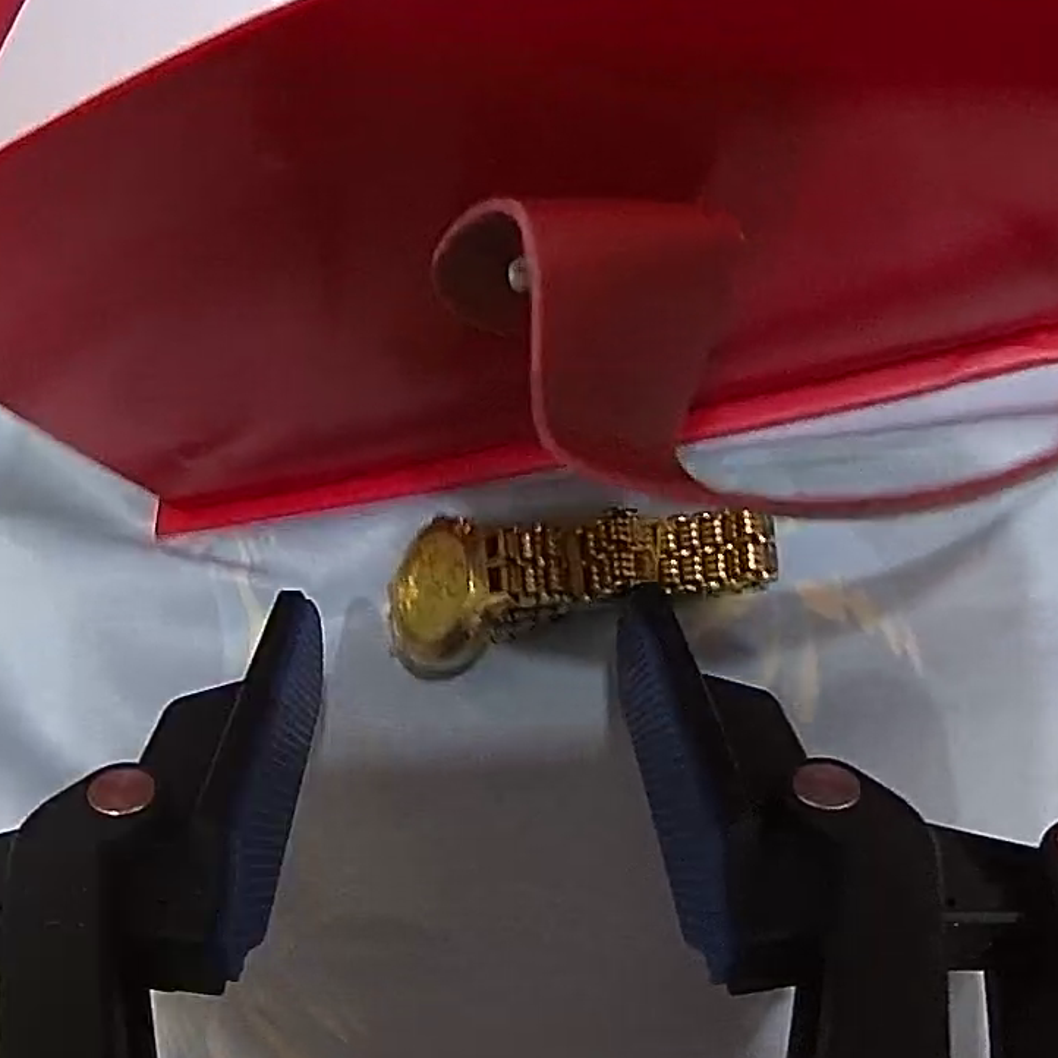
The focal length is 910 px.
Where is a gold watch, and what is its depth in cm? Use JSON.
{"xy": [581, 561], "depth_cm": 12.5}
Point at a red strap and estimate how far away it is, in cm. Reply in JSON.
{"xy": [636, 343], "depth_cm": 8.8}
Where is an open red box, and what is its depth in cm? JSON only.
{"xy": [755, 113], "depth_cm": 8.3}
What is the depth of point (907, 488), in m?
0.12
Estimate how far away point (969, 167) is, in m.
0.09
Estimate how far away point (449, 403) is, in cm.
13.3
